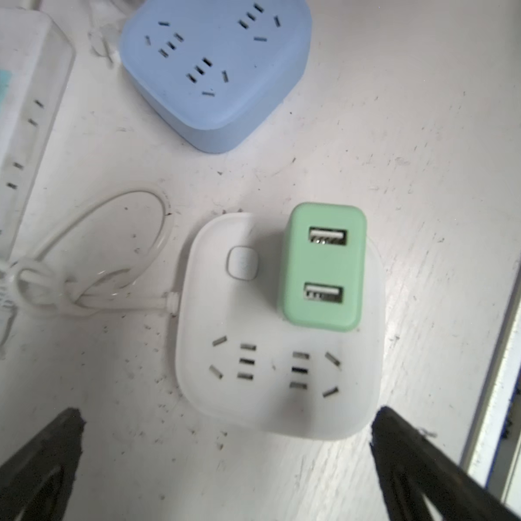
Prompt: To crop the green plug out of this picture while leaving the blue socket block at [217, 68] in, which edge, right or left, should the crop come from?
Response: right

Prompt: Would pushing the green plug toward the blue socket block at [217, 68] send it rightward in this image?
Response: no

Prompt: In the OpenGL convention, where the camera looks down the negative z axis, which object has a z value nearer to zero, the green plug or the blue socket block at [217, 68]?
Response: the green plug

